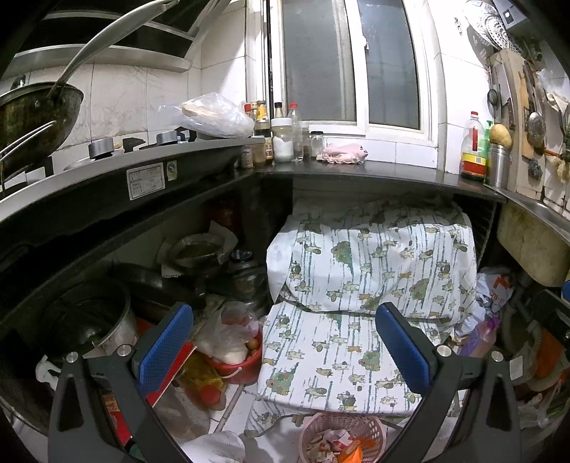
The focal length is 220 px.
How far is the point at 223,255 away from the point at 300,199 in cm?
40.7

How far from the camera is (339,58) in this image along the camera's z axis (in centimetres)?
73.9

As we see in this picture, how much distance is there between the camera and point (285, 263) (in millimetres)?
672

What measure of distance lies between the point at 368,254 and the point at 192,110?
2.006ft

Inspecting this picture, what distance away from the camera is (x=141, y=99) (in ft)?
1.83

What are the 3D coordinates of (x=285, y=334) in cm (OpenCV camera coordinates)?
(0.2, 28.8, 63.0)

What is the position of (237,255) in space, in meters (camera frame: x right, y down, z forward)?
(-0.151, 0.049, 0.692)

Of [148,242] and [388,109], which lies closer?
[148,242]

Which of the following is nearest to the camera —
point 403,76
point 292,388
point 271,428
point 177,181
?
point 177,181

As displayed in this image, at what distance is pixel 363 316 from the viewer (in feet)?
2.23

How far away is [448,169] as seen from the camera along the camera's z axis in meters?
0.68

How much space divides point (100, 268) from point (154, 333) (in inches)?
25.41

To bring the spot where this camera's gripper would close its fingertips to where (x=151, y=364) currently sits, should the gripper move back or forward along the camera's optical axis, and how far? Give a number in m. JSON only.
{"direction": "back", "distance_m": 0.067}

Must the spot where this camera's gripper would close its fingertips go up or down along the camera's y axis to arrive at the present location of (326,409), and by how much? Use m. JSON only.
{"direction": "down", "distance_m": 0.369}

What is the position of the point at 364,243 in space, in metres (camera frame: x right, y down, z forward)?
(0.244, 0.010, 0.645)

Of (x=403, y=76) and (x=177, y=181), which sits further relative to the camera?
(x=403, y=76)

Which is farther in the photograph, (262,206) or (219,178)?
(262,206)

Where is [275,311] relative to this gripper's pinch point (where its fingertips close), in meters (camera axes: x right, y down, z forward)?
(-0.034, 0.216, 0.618)

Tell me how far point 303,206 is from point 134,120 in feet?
2.52

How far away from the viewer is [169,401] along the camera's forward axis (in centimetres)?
44.0

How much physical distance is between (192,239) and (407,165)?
97.1cm

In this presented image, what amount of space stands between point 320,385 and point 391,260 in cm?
39.6

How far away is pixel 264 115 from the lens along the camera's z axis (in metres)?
0.69

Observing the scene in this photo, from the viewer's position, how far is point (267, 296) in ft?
2.83

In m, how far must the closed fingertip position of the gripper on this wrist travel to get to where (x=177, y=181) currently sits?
0.28

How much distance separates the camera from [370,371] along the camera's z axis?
1.589 ft

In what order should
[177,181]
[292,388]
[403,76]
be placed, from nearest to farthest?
1. [177,181]
2. [292,388]
3. [403,76]
